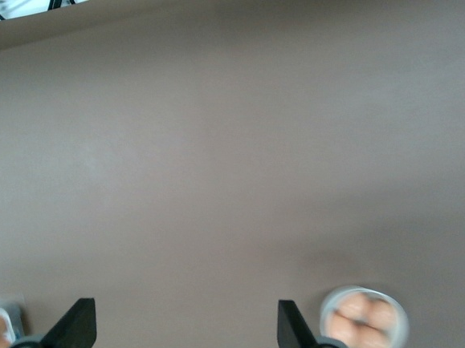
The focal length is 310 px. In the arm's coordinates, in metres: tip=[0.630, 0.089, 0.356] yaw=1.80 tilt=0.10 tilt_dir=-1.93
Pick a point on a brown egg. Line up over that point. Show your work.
Brown egg: at (373, 342)
Where the gripper would land: (219, 216)
Error right in the picture: about 0.225 m
Error up in the picture: about -0.177 m
Picture right, in the arm's axes = (cos(yaw), sin(yaw)) = (cos(1.80), sin(1.80)) = (-0.227, 0.974)
Picture up, in the arm's axes = (-sin(yaw), cos(yaw)) = (-0.974, -0.227)
Move = error right * picture right + error up * picture up = 0.225 * (-0.227, 0.974) + (-0.177) * (-0.974, -0.227) = (0.121, 0.259) m
Goal = tip + move = (0.630, 0.089) + (0.121, 0.259) = (0.751, 0.348) m
Distance to move = sqrt(0.121^2 + 0.259^2) = 0.286 m
Lined up already (within 0.02 m)? 0.286 >= 0.02, so no
